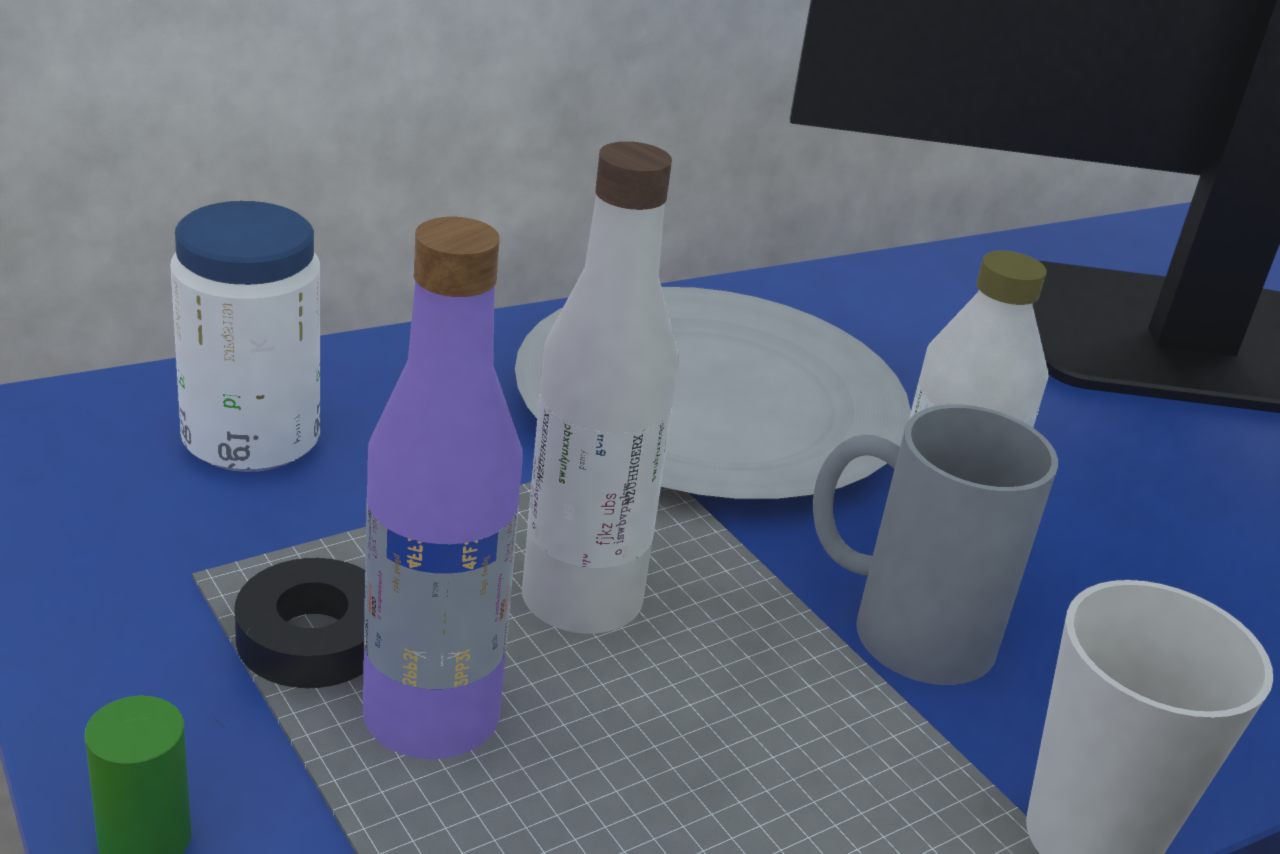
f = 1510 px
Which is farther from the spot the photo was taken from, the spot at pixel (393, 492) or the mug near (944, 537)?
A) the mug near (944, 537)
B) the spot at pixel (393, 492)

A)

Could you estimate how far the jar near (247, 334) is from the camera?
A) 0.75 m
B) 0.17 m
C) 0.36 m
D) 1.56 m

A)

How far does the spot at pixel (622, 511) lie from the point of view of this shot?
A) 0.34 m
B) 1.35 m
C) 0.68 m

C)

What's the camera's distance to the cylinder near (139, 777)?
A) 0.55 m
B) 0.08 m
C) 0.29 m
D) 0.15 m

A)

Estimate the depth separation of the spot at pixel (1009, 28) relative to the bottle near (442, 511).
A) 0.21 m
B) 0.12 m
C) 0.36 m

C)

What distance is the spot at pixel (400, 823) from the camera at?
A) 0.37 m
B) 0.61 m

B)

What's nearer the camera in this picture, the spot at pixel (1121, 349) or the spot at pixel (547, 837)?
A) the spot at pixel (547, 837)
B) the spot at pixel (1121, 349)

A)

